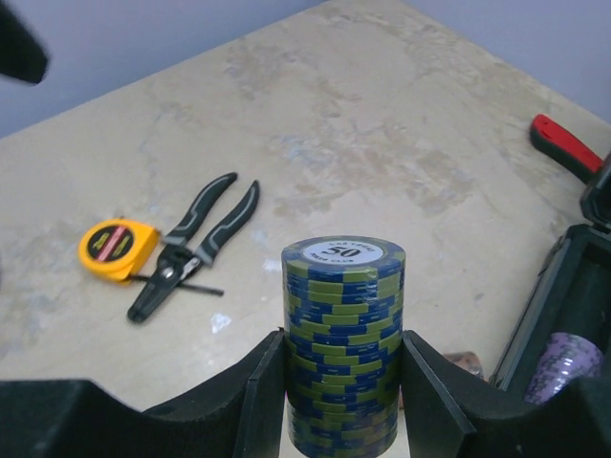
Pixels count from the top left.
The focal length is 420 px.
> How far would I have to move to get from the handle seen at x=181, y=233 to the yellow tape measure seen at x=116, y=247 in a straight line? (Unit: centimeters)
5.5 centimeters
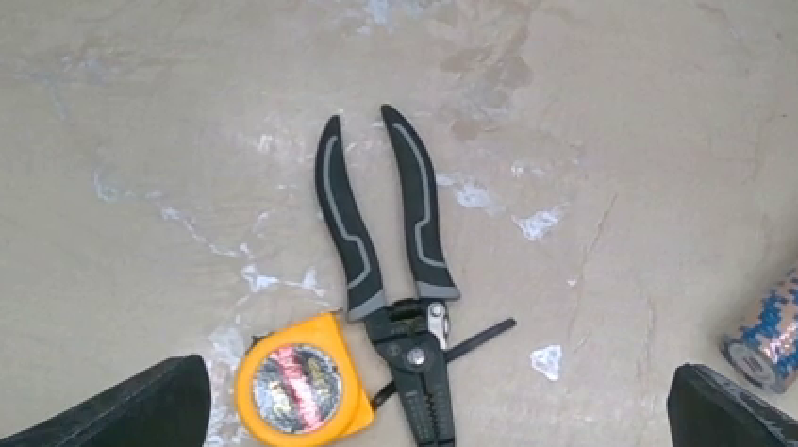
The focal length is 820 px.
> How far would I have to move to get from the handle seen at x=419, y=200 to the yellow tape measure seen at x=304, y=406 in a straight line? (Unit: centimeters)
11.3 centimeters
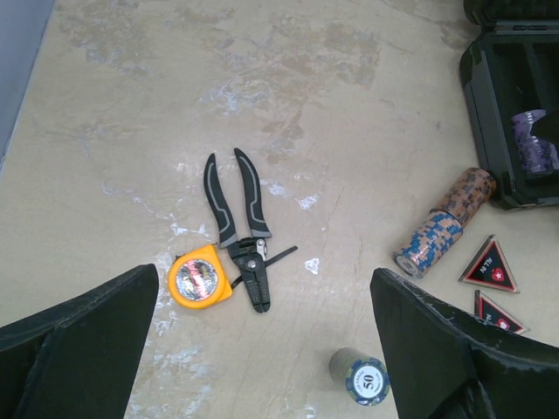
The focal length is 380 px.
> How far would I have to move to get from the yellow tape measure seen at x=199, y=285 to the handle seen at x=253, y=196 in a straight line? (Unit: centimeters)
10.8 centimeters
